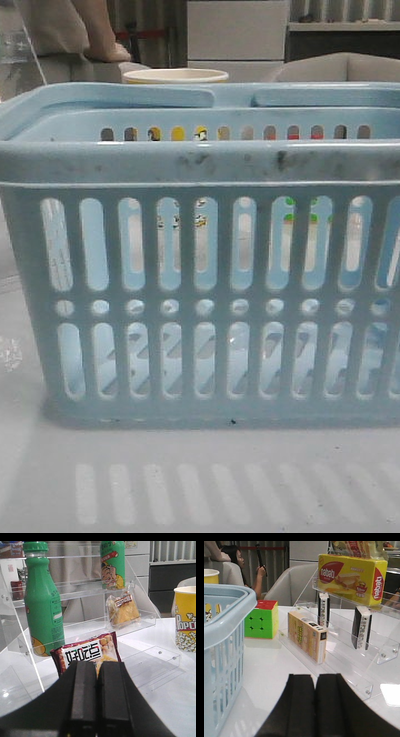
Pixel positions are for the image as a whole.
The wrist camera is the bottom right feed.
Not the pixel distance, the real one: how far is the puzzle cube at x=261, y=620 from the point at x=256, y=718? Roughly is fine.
0.30 meters
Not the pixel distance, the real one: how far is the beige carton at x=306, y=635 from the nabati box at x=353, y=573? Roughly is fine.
0.18 meters
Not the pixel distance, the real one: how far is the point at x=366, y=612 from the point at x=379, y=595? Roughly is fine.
0.08 meters
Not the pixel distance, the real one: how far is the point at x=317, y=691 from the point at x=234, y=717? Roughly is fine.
0.29 meters
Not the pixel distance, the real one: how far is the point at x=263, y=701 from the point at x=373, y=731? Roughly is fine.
0.34 meters
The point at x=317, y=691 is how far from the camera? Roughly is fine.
0.10 meters
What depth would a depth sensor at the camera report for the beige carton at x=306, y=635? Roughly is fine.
0.50 meters
